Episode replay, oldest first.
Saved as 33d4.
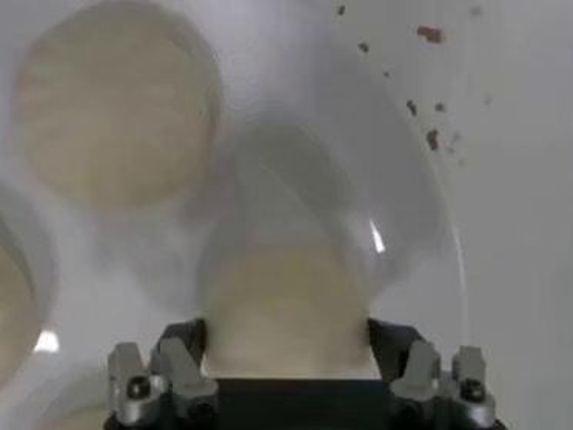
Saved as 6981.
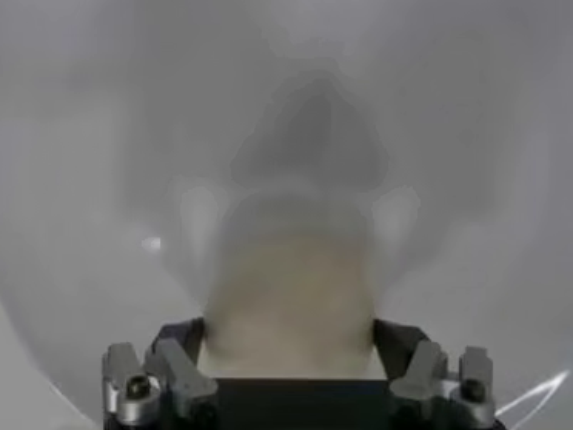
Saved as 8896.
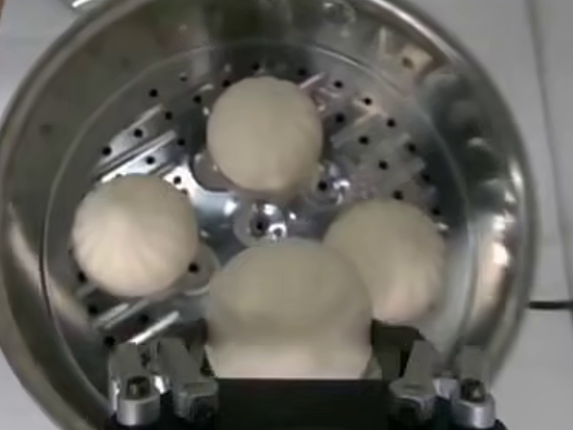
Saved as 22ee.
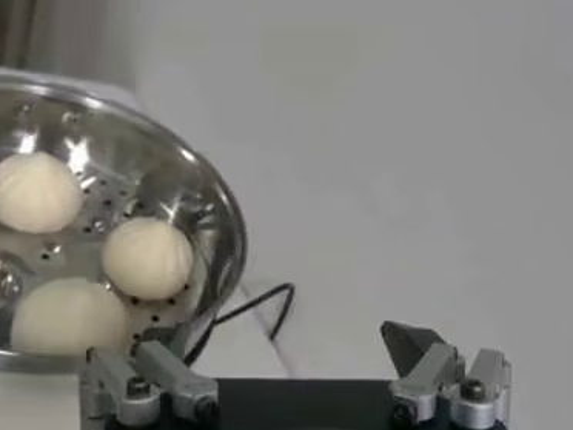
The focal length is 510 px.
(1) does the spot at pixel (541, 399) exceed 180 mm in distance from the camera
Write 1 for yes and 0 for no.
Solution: 1
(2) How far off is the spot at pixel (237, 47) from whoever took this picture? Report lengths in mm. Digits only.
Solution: 720
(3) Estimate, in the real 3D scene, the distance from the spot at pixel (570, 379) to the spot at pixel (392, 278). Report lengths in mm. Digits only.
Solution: 174
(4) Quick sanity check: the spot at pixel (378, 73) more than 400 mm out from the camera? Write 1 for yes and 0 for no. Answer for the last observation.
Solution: 1
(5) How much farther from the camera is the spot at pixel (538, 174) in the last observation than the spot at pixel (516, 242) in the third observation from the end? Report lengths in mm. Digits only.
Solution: 141
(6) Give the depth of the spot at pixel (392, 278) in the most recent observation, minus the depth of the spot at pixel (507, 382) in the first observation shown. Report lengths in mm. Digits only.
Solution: 215
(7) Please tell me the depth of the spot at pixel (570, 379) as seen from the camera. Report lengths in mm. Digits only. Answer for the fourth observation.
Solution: 375
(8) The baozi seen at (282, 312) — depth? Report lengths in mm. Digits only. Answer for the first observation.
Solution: 226
